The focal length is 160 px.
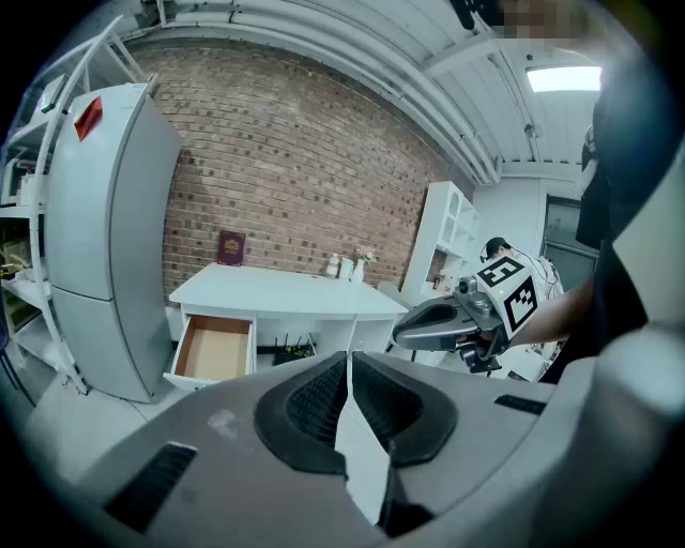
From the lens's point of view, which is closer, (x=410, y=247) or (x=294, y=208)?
(x=294, y=208)

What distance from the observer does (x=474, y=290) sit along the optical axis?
18.8 centimetres

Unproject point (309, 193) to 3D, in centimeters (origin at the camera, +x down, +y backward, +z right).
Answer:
(-58.3, -110.1, -26.3)

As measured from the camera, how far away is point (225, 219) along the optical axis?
89.6 centimetres

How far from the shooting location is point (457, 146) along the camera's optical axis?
1.445 meters

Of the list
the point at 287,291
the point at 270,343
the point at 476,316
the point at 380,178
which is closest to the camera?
the point at 476,316

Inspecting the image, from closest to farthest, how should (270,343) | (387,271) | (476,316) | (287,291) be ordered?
(476,316) < (287,291) < (270,343) < (387,271)

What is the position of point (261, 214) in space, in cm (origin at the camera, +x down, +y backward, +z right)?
(-39.8, -99.9, -57.4)

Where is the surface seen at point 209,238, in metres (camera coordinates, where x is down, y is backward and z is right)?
(-0.230, -0.876, -0.905)

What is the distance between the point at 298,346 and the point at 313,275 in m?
0.645

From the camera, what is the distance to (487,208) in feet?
6.380

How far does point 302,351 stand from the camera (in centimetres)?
133.1

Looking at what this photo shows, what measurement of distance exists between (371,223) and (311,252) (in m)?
0.598

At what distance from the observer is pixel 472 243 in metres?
1.939

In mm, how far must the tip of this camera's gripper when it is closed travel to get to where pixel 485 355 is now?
191

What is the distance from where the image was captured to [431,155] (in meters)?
1.516

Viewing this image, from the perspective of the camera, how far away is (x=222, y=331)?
64.7 cm

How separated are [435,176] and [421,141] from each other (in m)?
0.431

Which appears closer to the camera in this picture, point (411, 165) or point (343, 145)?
point (343, 145)

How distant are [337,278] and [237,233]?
0.822 metres

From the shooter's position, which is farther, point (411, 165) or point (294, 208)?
point (411, 165)

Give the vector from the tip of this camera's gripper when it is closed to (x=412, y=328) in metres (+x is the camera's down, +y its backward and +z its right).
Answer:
(0.020, -0.088, 0.080)

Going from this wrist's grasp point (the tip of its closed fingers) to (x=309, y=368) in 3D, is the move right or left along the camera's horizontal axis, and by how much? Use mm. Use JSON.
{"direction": "left", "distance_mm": 27}

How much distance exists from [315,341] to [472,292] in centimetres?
139.1

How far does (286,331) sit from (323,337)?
31.0cm

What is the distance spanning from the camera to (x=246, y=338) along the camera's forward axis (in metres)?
0.681

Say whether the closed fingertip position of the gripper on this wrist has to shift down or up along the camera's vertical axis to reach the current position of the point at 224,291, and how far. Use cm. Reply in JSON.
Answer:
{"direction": "down", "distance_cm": 3.2}
